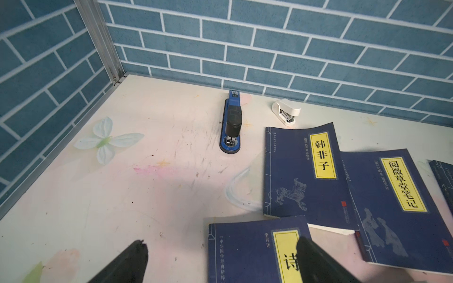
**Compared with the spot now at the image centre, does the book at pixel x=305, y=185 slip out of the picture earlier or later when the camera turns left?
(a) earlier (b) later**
a

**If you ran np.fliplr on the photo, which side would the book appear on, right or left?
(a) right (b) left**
b

